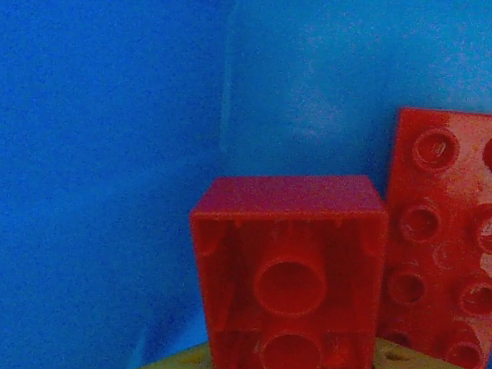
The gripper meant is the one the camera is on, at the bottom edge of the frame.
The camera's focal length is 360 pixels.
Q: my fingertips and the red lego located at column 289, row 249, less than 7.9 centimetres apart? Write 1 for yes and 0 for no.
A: 1
